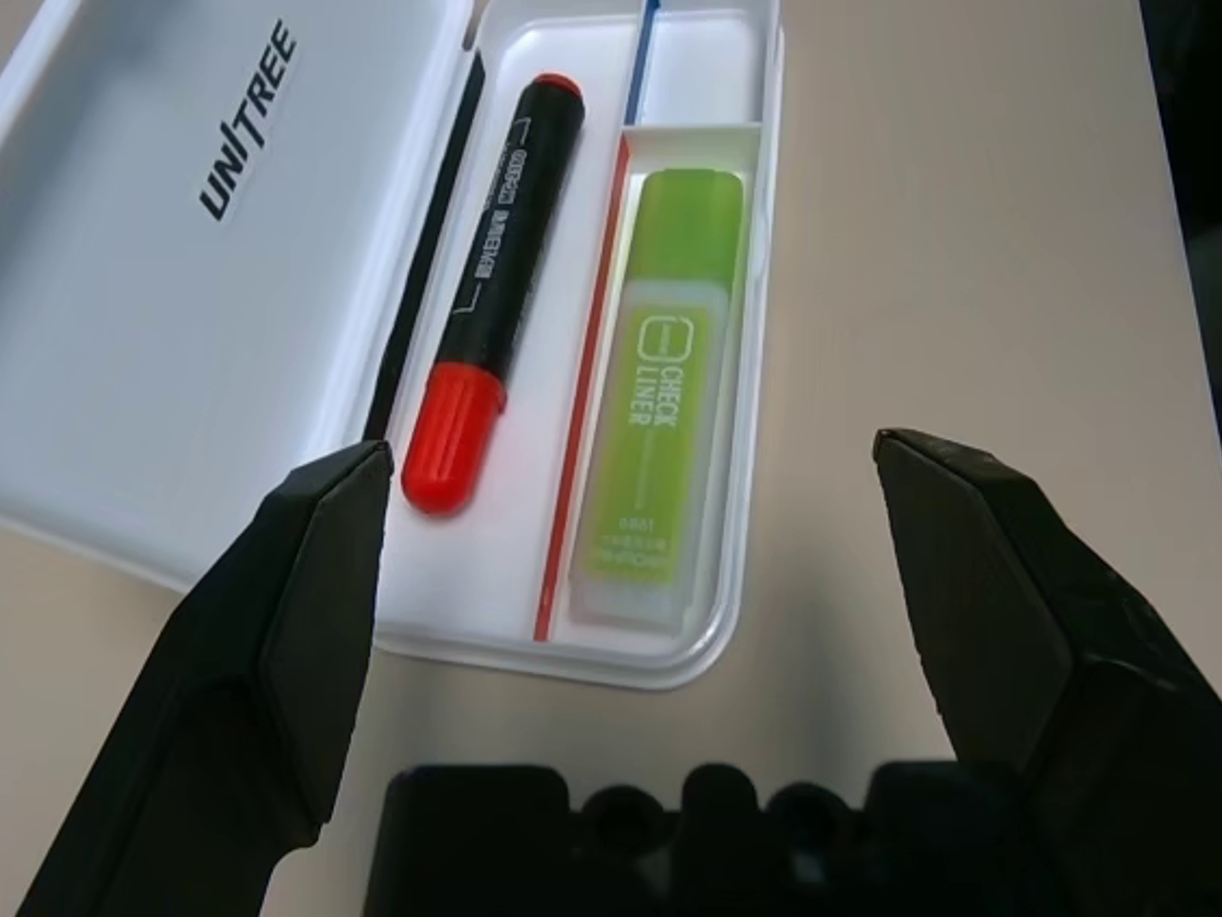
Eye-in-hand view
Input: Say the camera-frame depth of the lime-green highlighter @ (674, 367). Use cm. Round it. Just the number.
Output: 18
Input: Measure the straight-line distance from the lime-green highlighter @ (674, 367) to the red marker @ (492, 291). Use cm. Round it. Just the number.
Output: 5
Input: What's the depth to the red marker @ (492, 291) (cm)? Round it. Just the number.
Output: 20
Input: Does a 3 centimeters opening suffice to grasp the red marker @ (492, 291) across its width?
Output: Yes.
